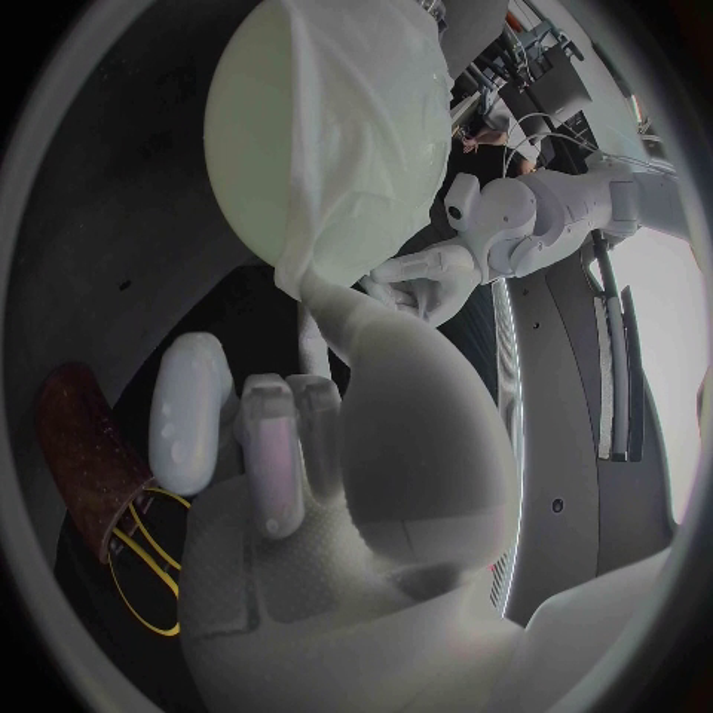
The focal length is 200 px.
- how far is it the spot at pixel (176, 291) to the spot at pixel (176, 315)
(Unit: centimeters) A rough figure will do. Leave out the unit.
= 4
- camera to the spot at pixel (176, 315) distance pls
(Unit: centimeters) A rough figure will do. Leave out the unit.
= 19
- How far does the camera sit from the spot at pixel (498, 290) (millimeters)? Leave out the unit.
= 2211
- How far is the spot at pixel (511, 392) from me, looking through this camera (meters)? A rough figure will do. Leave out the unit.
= 1.39
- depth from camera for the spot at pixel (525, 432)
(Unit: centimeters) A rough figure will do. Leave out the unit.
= 111
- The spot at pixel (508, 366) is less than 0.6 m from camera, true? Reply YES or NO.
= NO
